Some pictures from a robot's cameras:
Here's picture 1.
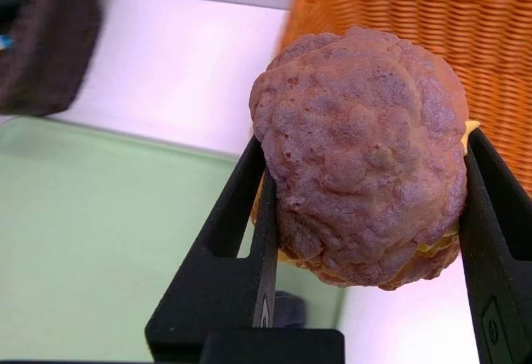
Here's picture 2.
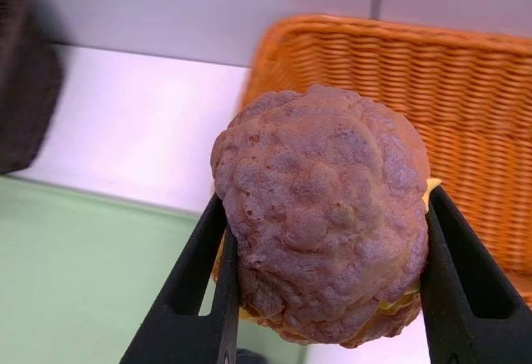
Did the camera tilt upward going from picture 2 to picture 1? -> No.
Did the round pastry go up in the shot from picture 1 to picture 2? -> No.
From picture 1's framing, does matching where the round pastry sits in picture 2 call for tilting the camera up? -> Yes.
